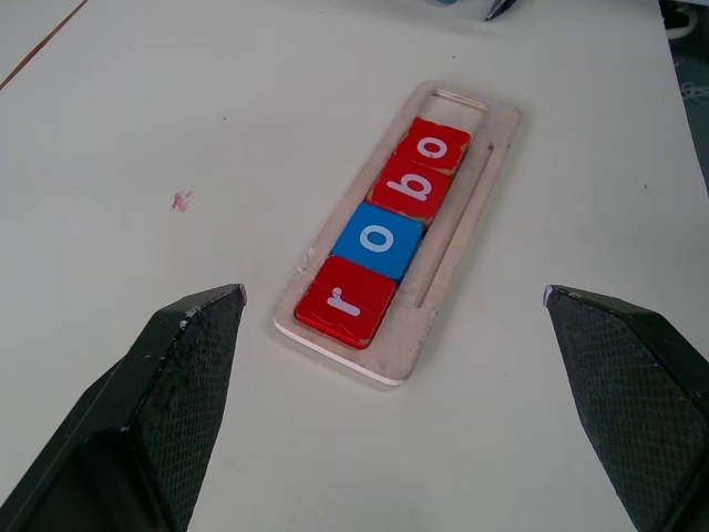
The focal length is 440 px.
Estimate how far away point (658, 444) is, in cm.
6.7
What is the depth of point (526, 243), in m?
0.206
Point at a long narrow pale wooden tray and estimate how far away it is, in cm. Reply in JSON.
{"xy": [491, 121], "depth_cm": 24.0}
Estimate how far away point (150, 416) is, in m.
0.061
